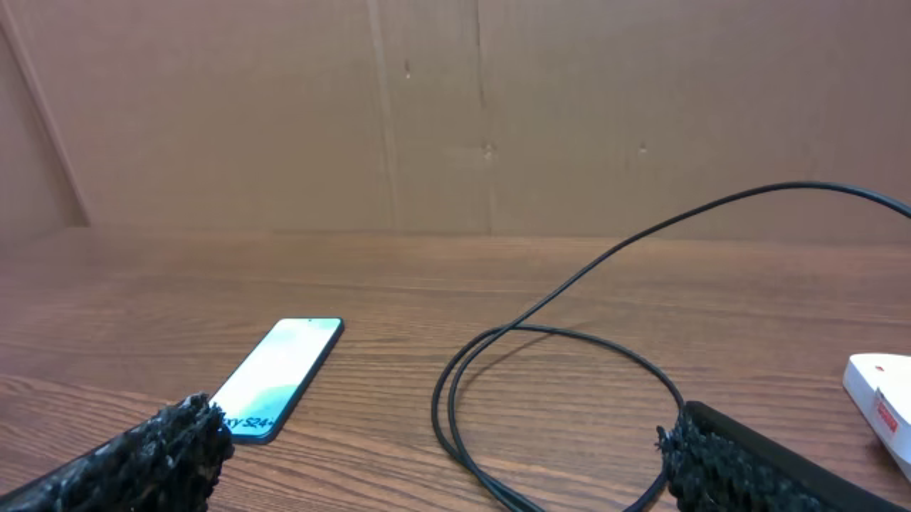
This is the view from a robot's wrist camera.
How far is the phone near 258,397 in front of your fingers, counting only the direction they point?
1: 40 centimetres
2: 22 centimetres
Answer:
2
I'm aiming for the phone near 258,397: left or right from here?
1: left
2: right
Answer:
1
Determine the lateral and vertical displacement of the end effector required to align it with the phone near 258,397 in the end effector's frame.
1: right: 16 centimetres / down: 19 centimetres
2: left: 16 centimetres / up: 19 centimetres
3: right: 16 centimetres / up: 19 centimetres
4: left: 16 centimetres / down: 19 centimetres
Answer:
4
